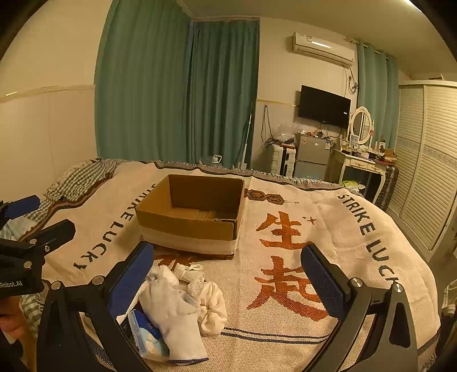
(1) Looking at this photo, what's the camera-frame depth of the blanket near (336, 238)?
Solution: Approximately 38.2 centimetres.
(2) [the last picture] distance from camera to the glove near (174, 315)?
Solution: Approximately 17.8 centimetres.
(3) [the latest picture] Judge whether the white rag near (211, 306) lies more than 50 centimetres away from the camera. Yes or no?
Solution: No.
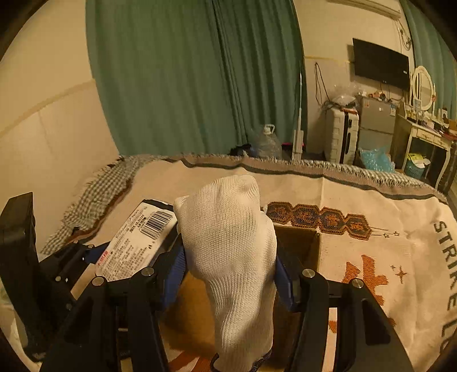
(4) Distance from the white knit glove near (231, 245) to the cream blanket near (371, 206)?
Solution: Approximately 42.0 centimetres.
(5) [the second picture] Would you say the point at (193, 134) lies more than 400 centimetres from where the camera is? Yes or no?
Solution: No.
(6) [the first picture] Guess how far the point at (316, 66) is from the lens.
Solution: Approximately 164.8 centimetres.
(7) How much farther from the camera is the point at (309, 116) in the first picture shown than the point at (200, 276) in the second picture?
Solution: 180.3 centimetres.
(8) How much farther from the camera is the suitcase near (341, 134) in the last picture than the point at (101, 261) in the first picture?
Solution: 97.6 centimetres.
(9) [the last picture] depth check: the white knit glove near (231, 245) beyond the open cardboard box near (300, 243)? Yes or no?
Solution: No.
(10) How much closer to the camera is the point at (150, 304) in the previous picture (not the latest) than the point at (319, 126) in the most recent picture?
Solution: 150.7 centimetres.
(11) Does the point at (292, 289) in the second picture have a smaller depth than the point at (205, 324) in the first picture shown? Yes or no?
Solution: Yes.
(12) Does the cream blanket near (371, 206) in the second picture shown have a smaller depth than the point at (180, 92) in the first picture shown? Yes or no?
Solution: Yes.
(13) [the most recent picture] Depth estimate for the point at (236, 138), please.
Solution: Approximately 226.2 centimetres.
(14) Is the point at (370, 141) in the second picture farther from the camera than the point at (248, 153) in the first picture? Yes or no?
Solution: No.
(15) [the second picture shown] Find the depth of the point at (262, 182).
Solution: Approximately 46.9 centimetres.
